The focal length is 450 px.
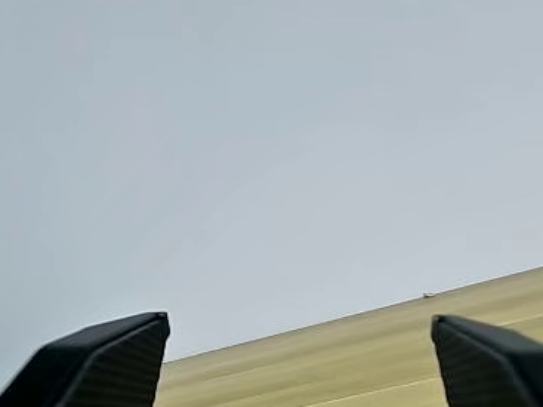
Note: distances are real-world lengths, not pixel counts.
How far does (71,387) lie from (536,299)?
71.7 cm

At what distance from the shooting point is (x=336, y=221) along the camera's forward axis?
833 millimetres

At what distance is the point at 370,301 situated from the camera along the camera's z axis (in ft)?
2.755

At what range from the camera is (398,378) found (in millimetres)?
518

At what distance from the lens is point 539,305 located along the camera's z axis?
0.613 m

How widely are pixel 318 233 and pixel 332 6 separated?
0.376 metres

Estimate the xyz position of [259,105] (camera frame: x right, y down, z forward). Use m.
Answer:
(-0.020, -0.168, 0.830)

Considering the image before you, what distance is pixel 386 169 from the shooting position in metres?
0.816

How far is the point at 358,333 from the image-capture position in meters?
0.721

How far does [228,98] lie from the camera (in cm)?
83.5

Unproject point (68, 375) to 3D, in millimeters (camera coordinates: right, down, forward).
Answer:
(-29, 25, 63)

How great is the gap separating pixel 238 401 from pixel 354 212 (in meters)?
0.405

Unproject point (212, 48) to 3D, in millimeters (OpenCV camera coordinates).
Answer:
(-101, -261, 830)

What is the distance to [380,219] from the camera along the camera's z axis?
2.704 feet

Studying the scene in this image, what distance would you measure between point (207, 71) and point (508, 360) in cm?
82.2

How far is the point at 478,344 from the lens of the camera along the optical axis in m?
0.073

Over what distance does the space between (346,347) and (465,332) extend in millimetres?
628
